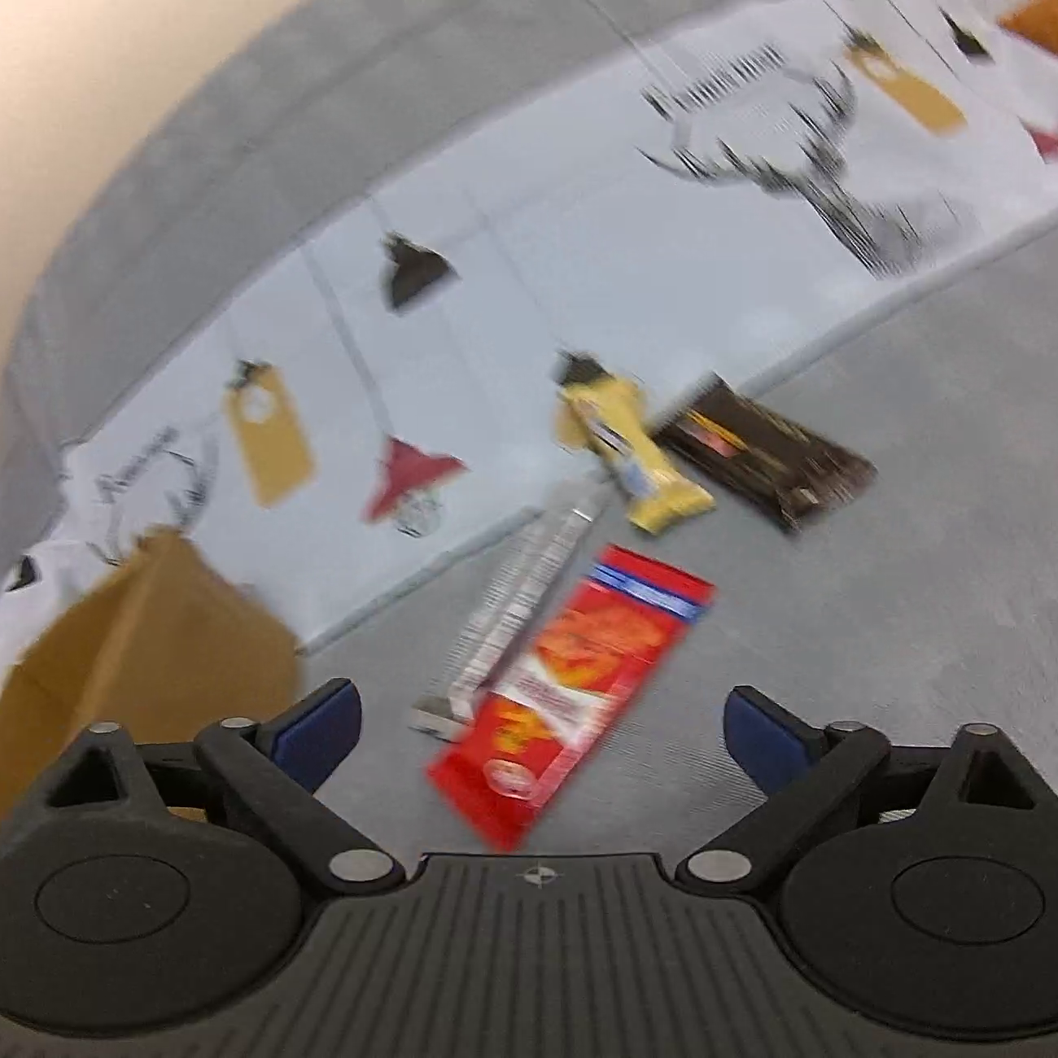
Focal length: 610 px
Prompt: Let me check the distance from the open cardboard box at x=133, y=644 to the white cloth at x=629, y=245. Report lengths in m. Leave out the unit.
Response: 0.393

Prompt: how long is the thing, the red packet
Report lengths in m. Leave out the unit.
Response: 0.142

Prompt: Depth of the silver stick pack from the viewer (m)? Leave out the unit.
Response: 0.302

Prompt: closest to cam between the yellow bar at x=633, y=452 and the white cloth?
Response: yellow bar

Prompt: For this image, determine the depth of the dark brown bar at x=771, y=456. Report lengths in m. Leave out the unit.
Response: 0.266

